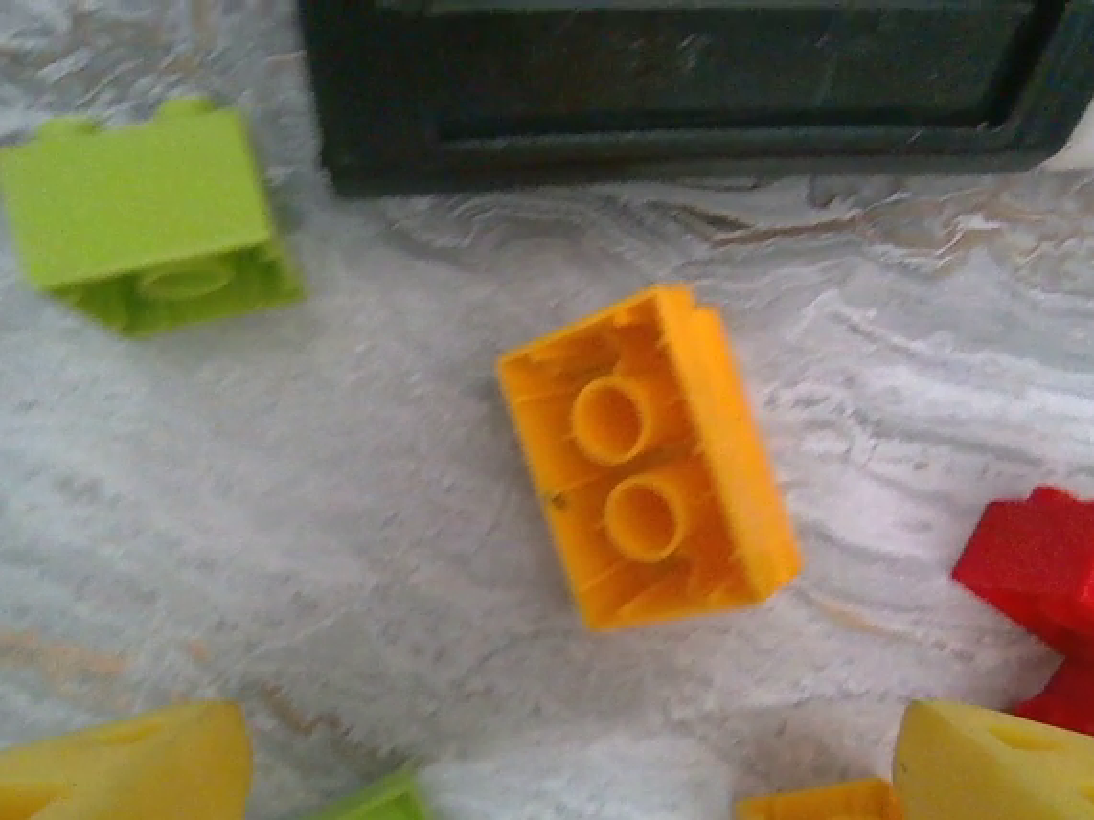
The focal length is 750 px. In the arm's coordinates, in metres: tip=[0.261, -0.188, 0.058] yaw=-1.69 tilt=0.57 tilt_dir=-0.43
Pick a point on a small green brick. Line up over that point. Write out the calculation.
Small green brick: at (140, 221)
Where the gripper would land: (525, 677)
Gap right in the image ≈ -0.056 m
Gap up in the image ≈ 0.068 m
Image right, in the arm's axes = (cos(yaw), sin(yaw)) = (cos(-1.69), sin(-1.69)) = (-0.119, -0.993)
Image up, in the arm's axes = (-sin(yaw), cos(yaw)) = (0.993, -0.119)
Move = gap right × image right + gap up × image up = -0.056 × (-0.119, -0.993) + 0.068 × (0.993, -0.119) = (0.074, 0.048) m
Goal = tip + move = (0.261, -0.188) + (0.074, 0.048) = (0.335, -0.140) m
Length of the move = √(0.074² + 0.048²) = 0.088 m
Lined up to begin with (within 0.02 m)? 0.088 ≥ 0.02, so no
